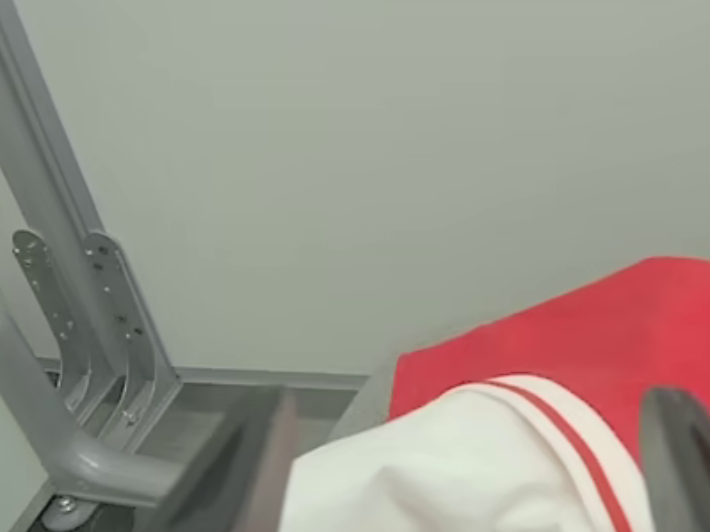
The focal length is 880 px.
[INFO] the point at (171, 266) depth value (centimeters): 82.8
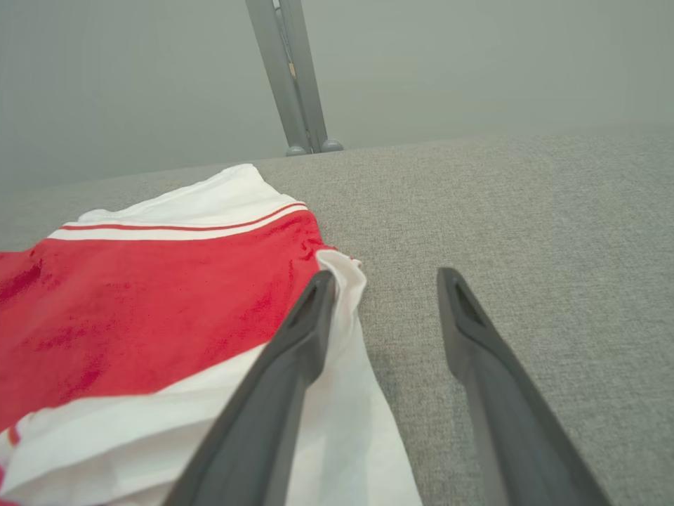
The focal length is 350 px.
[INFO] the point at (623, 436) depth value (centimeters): 11.7
